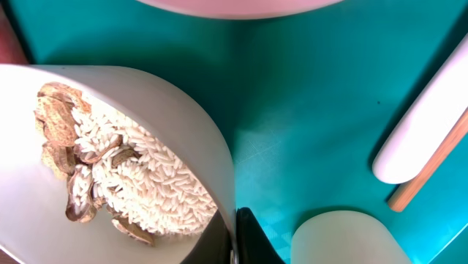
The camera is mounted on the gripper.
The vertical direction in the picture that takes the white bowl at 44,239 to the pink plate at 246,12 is up.
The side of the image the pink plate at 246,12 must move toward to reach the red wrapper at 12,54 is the left.
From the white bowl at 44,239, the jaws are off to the right as seen in the photo.
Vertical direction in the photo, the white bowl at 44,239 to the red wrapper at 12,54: up.
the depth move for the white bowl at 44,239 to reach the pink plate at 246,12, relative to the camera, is closer
